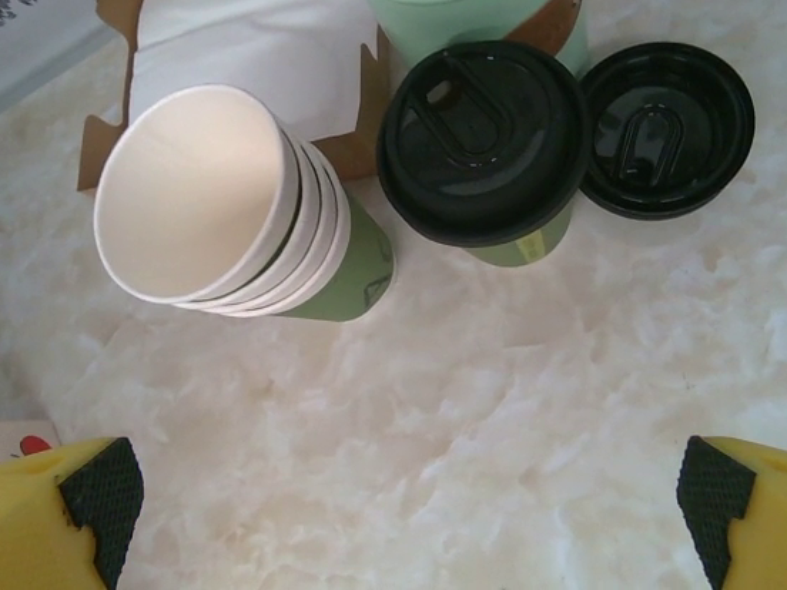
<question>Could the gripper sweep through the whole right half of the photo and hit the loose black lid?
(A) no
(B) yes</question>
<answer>B</answer>
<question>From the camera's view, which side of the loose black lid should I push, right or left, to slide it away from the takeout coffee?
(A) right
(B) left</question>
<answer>B</answer>
